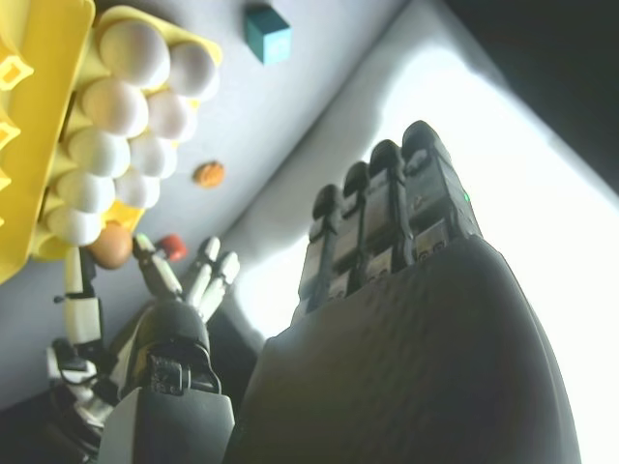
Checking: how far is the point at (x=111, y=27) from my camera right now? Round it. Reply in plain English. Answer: About 22 cm from the camera.
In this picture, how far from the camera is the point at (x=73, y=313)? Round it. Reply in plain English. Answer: Roughly 27 cm.
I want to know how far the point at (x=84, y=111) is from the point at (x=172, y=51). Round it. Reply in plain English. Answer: The distance is about 9 cm.
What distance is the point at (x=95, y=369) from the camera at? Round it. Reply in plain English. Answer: Around 27 cm.
